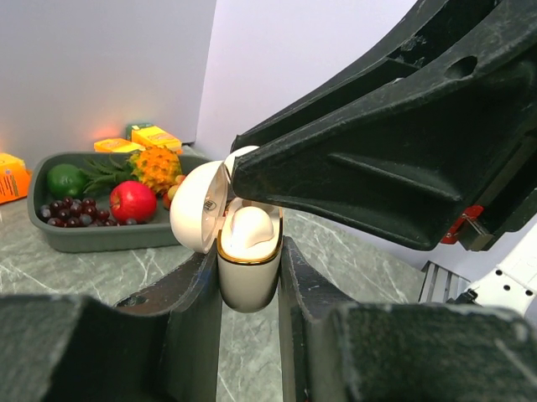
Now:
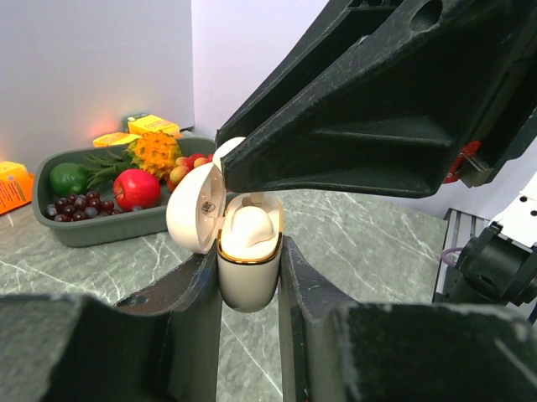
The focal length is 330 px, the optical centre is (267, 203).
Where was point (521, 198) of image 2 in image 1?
[497, 272]
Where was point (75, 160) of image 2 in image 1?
[75, 162]
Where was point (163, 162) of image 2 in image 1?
[162, 178]
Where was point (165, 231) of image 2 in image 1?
[156, 247]
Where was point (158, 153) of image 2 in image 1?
[159, 168]
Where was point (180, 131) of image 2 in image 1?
[182, 145]
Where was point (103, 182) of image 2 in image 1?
[100, 189]
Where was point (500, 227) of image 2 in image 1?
[475, 295]
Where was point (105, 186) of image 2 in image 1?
[101, 192]
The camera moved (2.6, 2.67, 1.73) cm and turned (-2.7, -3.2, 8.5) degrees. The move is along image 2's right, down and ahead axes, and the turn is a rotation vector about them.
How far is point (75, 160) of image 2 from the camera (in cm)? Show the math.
Match in image 1: (75, 162)
Lens distortion: small
Corrected for the turn = (75, 162) rotated by (2.7, 3.2, -8.5) degrees = (93, 175)
Shift in x = 93 - 75 = 18 px
Pixels from centre = 93 - 267 = -174 px
Depth = (focal length * move right - pixels from centre * move ahead) / shift = (330 * 2.6 - (-174) * 1.73) / 18 = (858 - (-301.02)) / 18 = 1159.02 / 18 = 64.4 cm
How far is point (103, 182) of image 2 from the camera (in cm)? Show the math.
Match in image 1: (100, 189)
Lens distortion: small
Corrected for the turn = (100, 189) rotated by (2.7, 3.2, -8.5) degrees = (121, 197)
Shift in x = 121 - 103 = 18 px
Pixels from centre = 121 - 267 = -146 px
Depth = (focal length * move right - pixels from centre * move ahead) / shift = (330 * 2.6 - (-146) * 1.73) / 18 = (858 - (-252.58)) / 18 = 1110.58 / 18 = 61.7 cm
